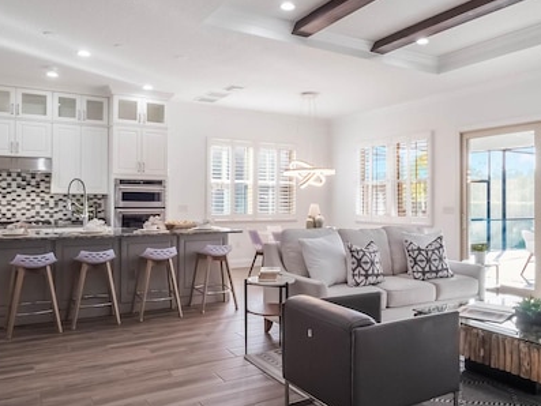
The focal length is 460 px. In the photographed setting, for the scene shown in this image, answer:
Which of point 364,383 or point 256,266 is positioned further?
point 256,266

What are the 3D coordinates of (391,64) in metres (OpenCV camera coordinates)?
(1.50, -1.71, 5.65)

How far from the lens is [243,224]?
892cm

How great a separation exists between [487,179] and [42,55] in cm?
616

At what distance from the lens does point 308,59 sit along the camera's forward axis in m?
5.49

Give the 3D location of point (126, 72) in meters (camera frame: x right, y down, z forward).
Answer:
(-1.97, -1.79, 6.43)

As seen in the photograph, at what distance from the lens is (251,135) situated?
8.99 meters

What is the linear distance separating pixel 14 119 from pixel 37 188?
107 cm

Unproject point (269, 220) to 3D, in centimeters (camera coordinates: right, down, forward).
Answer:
(-1, 33, 914)

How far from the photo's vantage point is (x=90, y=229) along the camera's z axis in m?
5.24

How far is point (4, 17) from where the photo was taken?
4500 millimetres

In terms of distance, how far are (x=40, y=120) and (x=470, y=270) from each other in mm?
6266

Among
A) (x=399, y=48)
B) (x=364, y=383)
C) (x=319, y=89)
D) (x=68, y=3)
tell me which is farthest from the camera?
(x=319, y=89)

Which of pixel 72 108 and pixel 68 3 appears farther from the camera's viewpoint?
pixel 72 108

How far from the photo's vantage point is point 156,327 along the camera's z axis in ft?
15.8

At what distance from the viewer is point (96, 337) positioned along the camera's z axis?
14.8 ft

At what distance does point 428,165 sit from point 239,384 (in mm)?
5326

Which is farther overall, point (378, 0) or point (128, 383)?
point (378, 0)

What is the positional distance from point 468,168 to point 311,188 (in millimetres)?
3507

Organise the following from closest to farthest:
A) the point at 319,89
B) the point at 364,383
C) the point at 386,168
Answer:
the point at 364,383
the point at 319,89
the point at 386,168

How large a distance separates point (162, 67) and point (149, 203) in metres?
2.38

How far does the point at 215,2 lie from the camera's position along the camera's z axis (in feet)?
13.2

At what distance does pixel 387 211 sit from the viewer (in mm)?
8254
